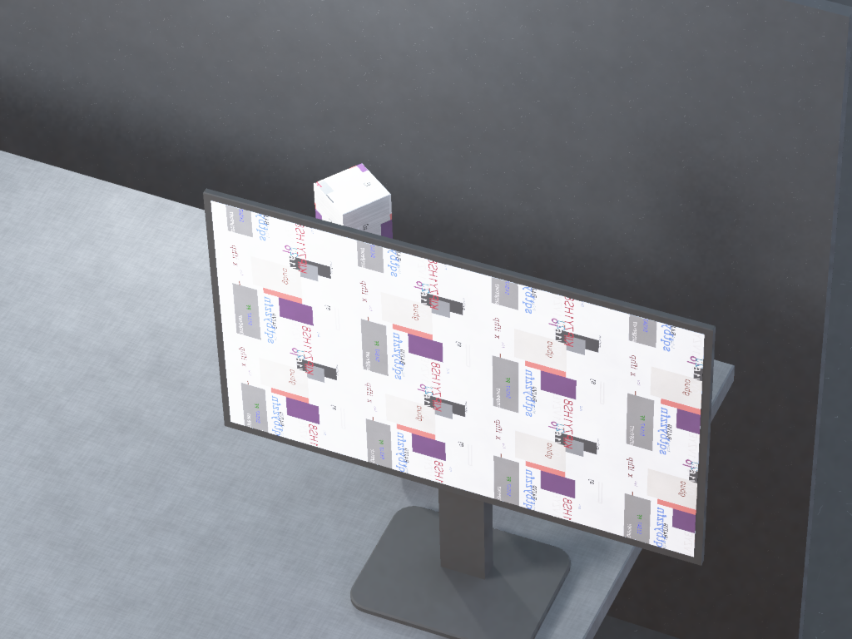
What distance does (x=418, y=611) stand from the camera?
12.477ft

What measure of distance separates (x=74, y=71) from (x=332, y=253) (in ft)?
4.265

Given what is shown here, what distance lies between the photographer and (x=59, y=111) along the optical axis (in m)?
4.835

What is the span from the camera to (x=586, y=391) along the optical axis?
354.4cm

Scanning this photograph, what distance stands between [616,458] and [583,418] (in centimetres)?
6.0

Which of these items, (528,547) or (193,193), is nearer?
(528,547)

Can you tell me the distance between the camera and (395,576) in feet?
12.608

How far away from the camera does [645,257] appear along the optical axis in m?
4.524

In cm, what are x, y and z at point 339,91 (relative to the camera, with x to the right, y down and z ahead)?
(-11.7, -30.9, 456.5)

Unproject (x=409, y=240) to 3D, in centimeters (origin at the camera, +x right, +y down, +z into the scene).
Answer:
(-2.3, -11.1, 469.9)

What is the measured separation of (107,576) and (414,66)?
94.4 cm

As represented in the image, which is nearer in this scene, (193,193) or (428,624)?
(428,624)

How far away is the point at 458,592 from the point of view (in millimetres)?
3822

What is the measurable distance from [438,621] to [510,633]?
0.083m

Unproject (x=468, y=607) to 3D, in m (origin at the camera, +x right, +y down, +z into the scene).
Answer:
(0.048, 0.327, 3.806)

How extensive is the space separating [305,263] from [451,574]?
46.2 centimetres

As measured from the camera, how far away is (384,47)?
4.473 metres

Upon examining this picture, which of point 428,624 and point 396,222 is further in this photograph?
point 396,222

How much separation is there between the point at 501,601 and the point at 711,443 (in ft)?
3.156

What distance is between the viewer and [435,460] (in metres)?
3.716

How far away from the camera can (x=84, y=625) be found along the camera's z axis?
12.511 ft
